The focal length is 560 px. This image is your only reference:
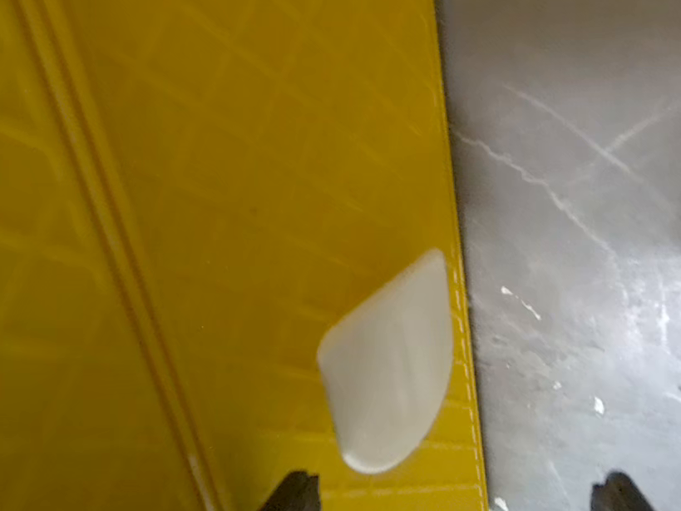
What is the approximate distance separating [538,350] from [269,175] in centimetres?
8.6

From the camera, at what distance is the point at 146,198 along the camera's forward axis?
0.08m

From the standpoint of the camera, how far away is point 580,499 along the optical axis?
156 mm

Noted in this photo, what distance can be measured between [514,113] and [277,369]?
0.07 metres

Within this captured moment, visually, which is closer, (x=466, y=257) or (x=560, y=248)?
(x=560, y=248)

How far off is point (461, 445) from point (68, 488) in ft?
0.35

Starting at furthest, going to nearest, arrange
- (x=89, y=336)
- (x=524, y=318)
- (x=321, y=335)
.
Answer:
(x=524, y=318), (x=321, y=335), (x=89, y=336)

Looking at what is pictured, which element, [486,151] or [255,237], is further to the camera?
[486,151]

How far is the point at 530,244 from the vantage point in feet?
0.42

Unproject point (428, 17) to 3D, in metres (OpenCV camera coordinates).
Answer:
(0.019, -0.047, 0.113)

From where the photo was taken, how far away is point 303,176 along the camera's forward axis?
9.9 centimetres

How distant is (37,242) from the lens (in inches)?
2.84

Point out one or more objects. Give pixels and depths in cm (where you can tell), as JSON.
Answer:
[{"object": "white handle", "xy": [390, 364], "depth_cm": 12.1}, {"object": "drawer fronts", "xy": [236, 68]}]

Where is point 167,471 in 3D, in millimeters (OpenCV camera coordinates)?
(-23, 28, 90)

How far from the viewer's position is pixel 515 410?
0.518 feet

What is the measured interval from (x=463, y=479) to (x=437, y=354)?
50 mm

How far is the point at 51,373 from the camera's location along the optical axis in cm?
7.7

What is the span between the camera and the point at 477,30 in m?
0.11
